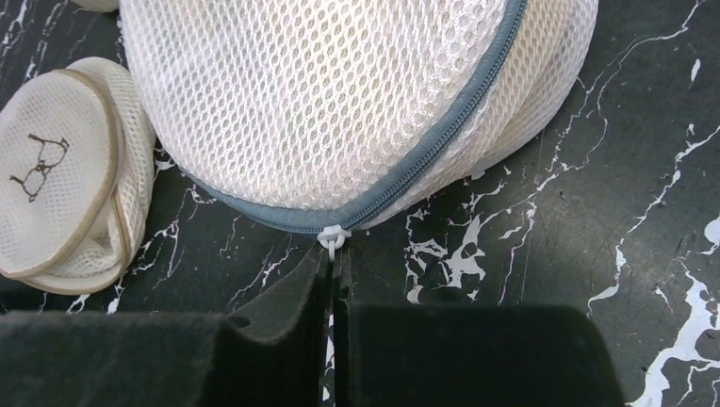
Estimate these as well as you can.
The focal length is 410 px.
Estimate the depth separation of the point at column 281, row 252 relative to the point at column 145, row 53. Answer in a sentence. -> The depth offset of the point at column 281, row 252 relative to the point at column 145, row 53 is 10.0 cm.
Estimate the depth separation of the point at column 672, row 307 relative to the point at column 432, row 72. Answer in a sentence. -> The depth offset of the point at column 672, row 307 relative to the point at column 432, row 72 is 6.3 cm.
Estimate the depth separation of the point at column 184, row 145 relative to the point at column 390, row 193. Answer in a sentence. -> The depth offset of the point at column 184, row 145 relative to the point at column 390, row 193 is 3.1 cm.
So how far away from us is the point at column 178, row 256 in this picture? Answer in a sentence. -> The distance between the lens and the point at column 178, row 256 is 29.1 cm.
what's the real distance the point at column 281, row 252 to the point at column 432, row 72
Answer in a sentence. -> As the crow flies, the point at column 281, row 252 to the point at column 432, row 72 is 17.4 cm.
